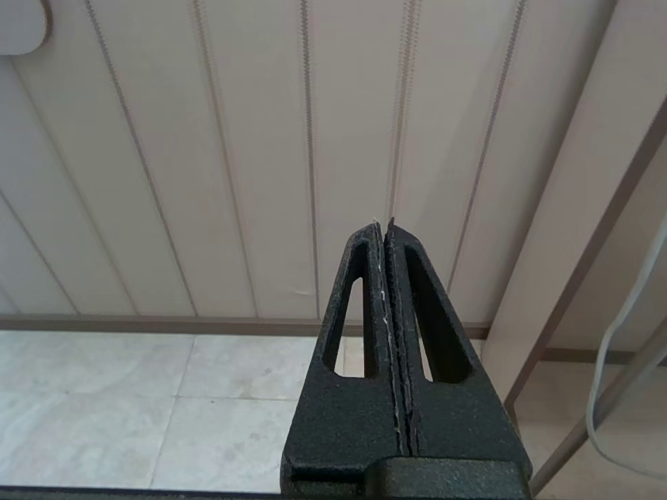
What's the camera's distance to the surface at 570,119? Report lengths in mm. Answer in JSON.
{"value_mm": 593}

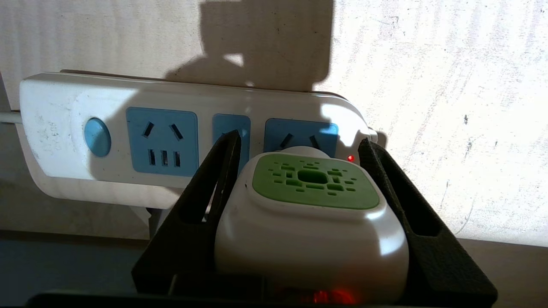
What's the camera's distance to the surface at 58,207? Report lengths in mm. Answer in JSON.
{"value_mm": 187}

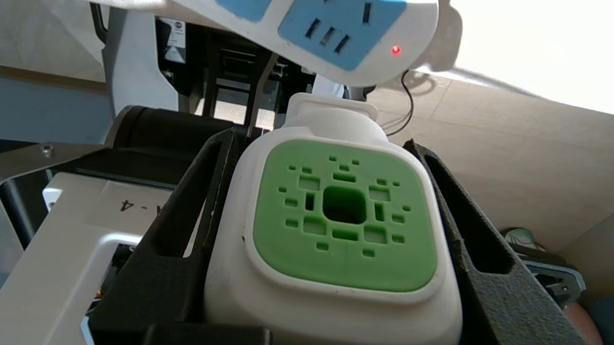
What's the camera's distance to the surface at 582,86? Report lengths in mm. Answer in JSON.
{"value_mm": 204}

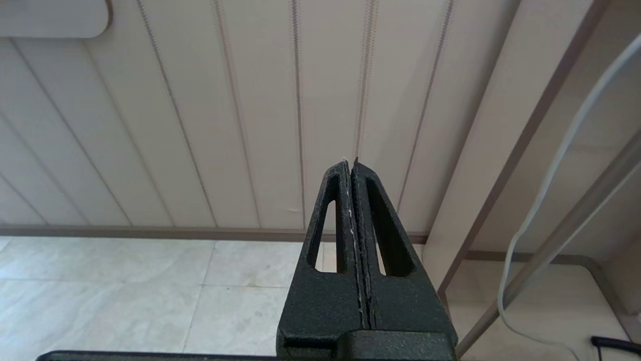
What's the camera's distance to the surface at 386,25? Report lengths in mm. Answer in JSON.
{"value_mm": 533}

